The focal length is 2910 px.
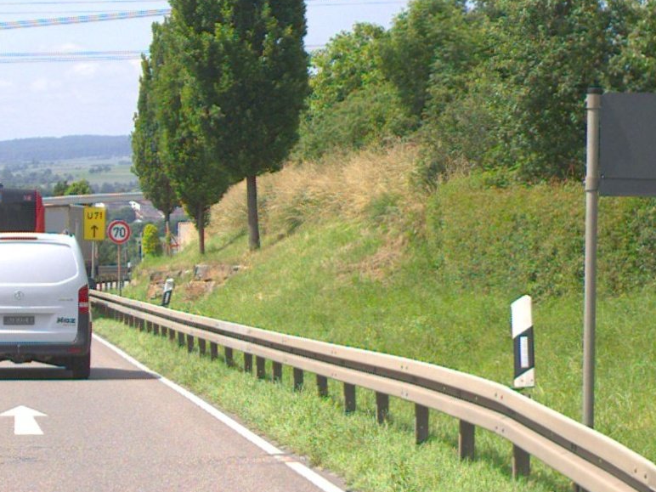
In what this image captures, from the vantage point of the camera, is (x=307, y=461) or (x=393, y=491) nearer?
(x=393, y=491)

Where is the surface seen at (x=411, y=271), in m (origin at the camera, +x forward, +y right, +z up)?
(52.54, 1.51, -0.45)

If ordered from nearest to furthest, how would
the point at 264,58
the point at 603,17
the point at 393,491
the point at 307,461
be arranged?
1. the point at 393,491
2. the point at 307,461
3. the point at 603,17
4. the point at 264,58

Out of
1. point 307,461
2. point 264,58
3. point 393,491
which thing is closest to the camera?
point 393,491

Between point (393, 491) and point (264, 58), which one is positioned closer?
point (393, 491)

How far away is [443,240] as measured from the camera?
5337 cm

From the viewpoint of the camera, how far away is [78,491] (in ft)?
62.4

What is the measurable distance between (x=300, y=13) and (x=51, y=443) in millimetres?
45650

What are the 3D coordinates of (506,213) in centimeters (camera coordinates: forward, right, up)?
(4582, 280, 50)

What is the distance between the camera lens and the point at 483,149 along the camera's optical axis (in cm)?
5366

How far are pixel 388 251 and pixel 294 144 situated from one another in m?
15.7

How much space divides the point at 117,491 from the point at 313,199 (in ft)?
175

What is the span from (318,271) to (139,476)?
36084 mm

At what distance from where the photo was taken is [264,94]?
6837 centimetres

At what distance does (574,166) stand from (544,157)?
23.1 inches

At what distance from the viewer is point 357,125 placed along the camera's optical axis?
7871cm

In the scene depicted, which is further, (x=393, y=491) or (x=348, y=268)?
(x=348, y=268)

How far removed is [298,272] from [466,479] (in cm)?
4210

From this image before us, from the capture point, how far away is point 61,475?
20328 millimetres

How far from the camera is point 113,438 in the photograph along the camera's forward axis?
24686 mm

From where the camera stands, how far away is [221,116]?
228 feet

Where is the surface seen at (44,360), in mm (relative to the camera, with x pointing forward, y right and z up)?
(36736, -3585, -1437)

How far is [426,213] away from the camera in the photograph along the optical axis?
54.5 metres
